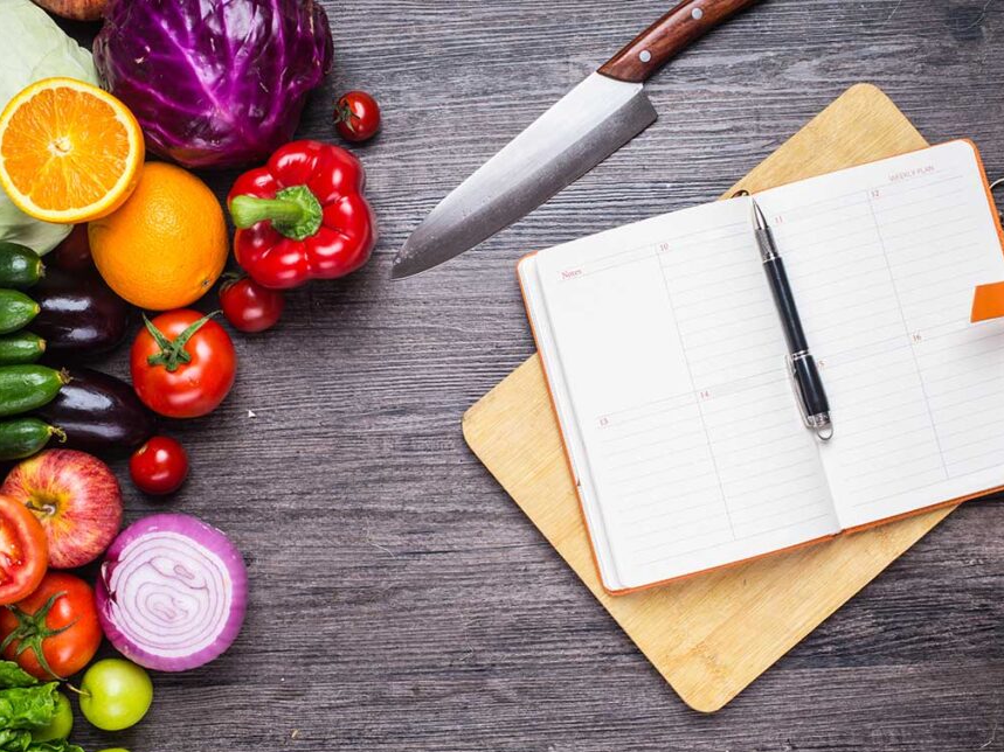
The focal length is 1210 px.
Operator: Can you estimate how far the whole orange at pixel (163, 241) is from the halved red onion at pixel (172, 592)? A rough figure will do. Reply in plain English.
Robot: Approximately 20cm.
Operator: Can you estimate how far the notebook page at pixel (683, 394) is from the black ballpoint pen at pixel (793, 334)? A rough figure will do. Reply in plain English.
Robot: Approximately 7cm.
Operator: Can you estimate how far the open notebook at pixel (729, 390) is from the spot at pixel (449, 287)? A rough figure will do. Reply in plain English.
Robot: Approximately 18cm.
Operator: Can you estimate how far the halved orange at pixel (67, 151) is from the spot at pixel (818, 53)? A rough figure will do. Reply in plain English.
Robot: Approximately 44cm.
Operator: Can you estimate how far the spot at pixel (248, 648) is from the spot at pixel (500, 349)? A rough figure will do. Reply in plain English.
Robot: Approximately 23cm.
